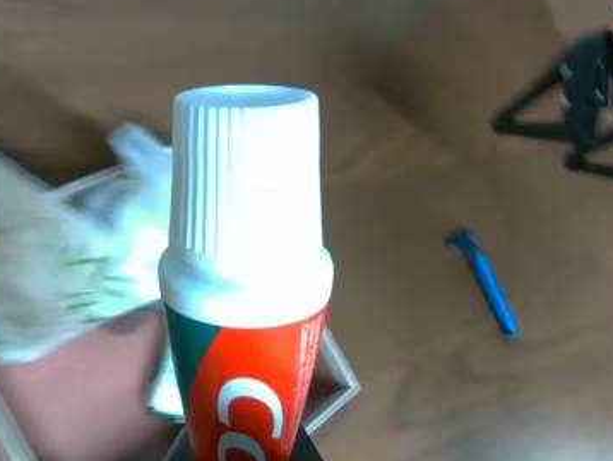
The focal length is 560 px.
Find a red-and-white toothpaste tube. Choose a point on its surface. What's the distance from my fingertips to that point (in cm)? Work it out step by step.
Where the fingertips would meet: pixel (220, 452), depth: about 9.5 cm
Red-and-white toothpaste tube: pixel (247, 263), depth: about 5.7 cm
Forward = object depth - fingertip depth = 5.7 - 9.5 = -3.8 cm
Right of the fingertips: about 0.3 cm
Down from the fingertips: about -3.3 cm
Straight-line distance = sqrt(forward^2 + right^2 + down^2) = sqrt((-3.8)^2 + 0.3^2 + (-3.3)^2) = 5.0 cm
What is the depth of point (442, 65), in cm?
65.4
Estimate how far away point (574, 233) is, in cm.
66.9
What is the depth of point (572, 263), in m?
0.650
